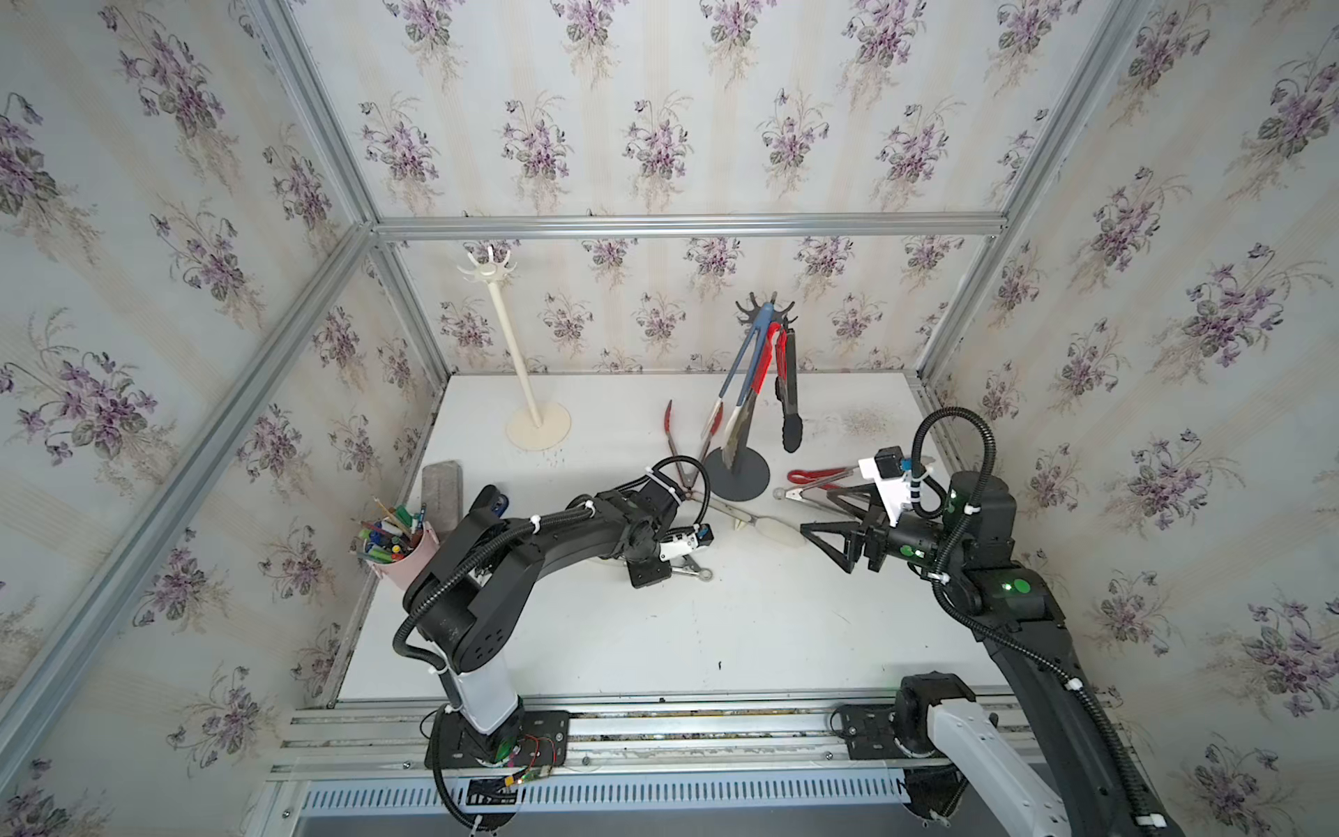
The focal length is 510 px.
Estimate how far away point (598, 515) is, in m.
0.63
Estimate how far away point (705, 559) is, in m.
0.92
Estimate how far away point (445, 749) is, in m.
0.73
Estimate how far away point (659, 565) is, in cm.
81.7
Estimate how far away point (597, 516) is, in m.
0.63
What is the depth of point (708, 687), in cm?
79.6
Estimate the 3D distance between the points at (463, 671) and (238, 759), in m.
0.49
